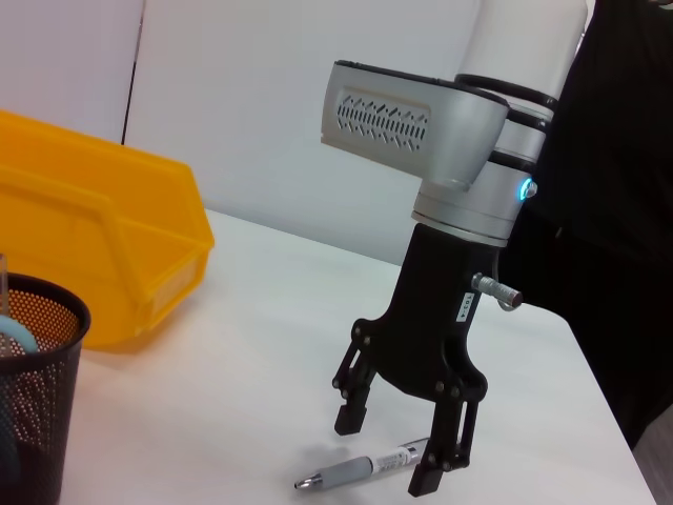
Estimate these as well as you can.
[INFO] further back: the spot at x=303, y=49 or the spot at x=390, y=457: The spot at x=303, y=49.
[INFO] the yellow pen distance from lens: Yellow pen not visible.
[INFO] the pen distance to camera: 39 cm.
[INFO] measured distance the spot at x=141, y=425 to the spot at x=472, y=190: 24 cm.
